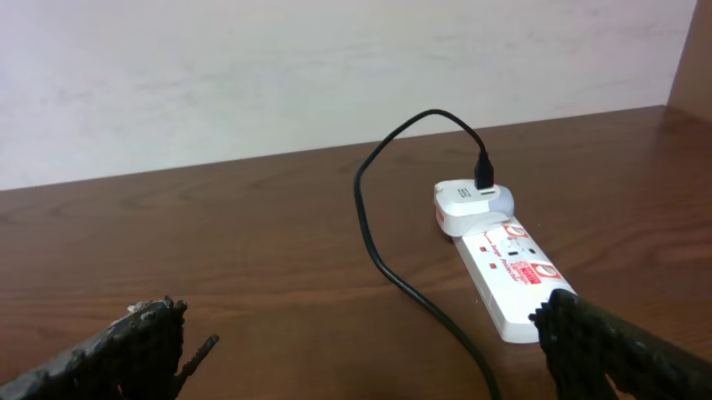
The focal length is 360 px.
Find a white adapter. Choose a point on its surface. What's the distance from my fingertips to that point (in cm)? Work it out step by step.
Where the fingertips would meet: at (351, 330), depth ≈ 9.5 cm
White adapter: at (515, 273), depth ≈ 29.5 cm
Ahead = object depth − fingertip depth = 29.5 − 9.5 = 20.0 cm
Right of the fingertips ≈ 13.4 cm
Down from the fingertips ≈ 2.7 cm
Total distance = √(ahead² + right² + down²) = √(20.0² + 13.4² + 2.7²) = 24.2 cm
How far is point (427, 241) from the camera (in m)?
0.379
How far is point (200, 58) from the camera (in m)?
0.542
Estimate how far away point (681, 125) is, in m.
0.543
